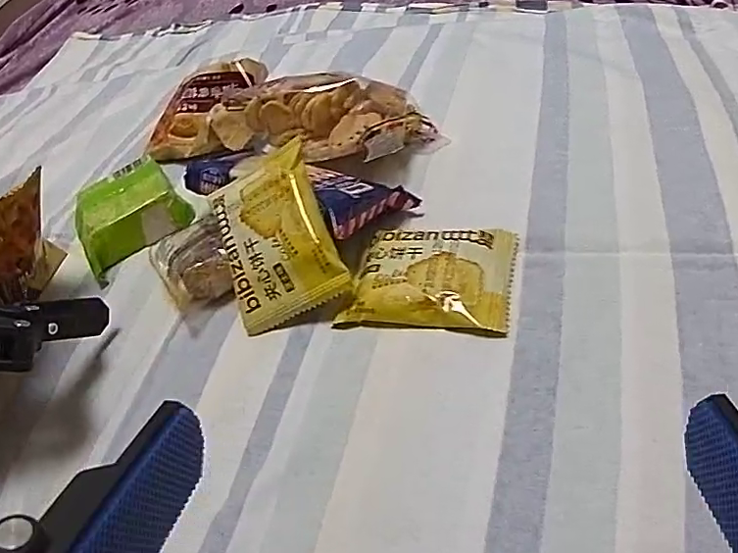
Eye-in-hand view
For an observer opposite the camera and looking at it, does the yellow biscuit packet near x=416, y=276 appear to the right of the green packet near x=127, y=210?
[a] yes [b] no
Answer: b
If the image were flipped so that up becomes down, which side of the green packet near x=127, y=210 would the blue snack pack be on, left or right?
[a] right [b] left
Answer: a
